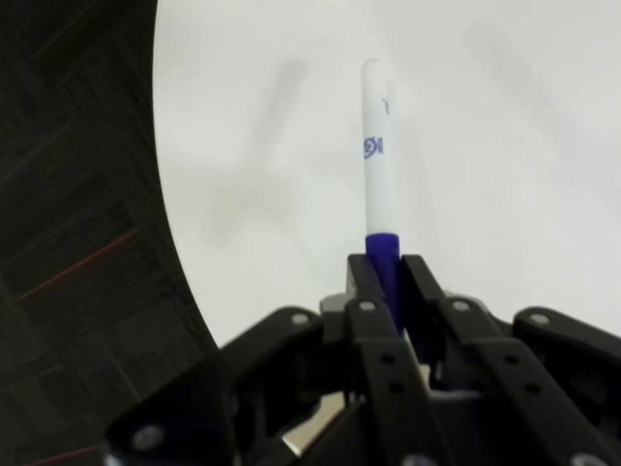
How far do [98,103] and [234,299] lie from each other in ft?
3.99

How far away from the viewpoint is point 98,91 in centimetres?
130.5

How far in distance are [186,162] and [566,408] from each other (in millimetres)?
249

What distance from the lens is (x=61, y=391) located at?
1.80 m

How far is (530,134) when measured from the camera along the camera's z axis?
0.749ft

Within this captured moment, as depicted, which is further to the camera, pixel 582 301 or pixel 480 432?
pixel 582 301

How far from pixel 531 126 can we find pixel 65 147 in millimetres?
1465

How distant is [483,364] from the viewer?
9.7 centimetres

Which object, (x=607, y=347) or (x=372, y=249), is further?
(x=372, y=249)

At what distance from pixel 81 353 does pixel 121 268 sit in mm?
436

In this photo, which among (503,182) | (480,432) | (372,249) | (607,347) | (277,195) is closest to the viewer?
(480,432)

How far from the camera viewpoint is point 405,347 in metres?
0.10

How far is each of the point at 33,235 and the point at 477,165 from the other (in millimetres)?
1677

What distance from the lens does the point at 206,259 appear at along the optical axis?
308mm

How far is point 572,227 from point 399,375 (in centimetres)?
18.2

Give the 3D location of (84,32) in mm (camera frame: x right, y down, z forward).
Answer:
(-605, -536, 1257)

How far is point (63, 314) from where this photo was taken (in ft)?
5.41

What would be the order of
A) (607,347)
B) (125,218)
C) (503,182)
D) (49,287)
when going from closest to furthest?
(607,347) → (503,182) → (125,218) → (49,287)

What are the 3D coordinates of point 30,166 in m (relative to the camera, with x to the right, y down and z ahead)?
(-0.886, -0.212, 1.479)

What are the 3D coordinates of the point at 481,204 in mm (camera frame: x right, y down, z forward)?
(87, -14, 245)

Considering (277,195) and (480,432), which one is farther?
(277,195)

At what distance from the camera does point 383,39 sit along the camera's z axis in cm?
23.4

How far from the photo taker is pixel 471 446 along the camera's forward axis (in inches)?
3.29
